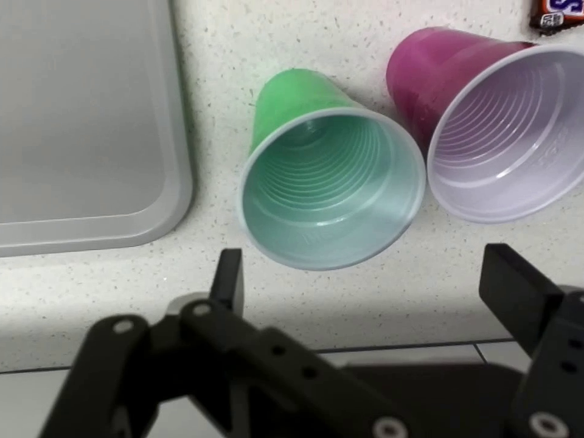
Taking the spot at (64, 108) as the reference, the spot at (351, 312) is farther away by 15.6cm.
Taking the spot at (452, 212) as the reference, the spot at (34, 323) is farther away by 15.5cm.
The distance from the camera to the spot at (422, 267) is 41.8cm.
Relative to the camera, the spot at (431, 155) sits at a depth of 21.0cm.
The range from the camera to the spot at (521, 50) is 18.6cm.
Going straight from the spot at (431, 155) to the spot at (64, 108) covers 22.9cm.
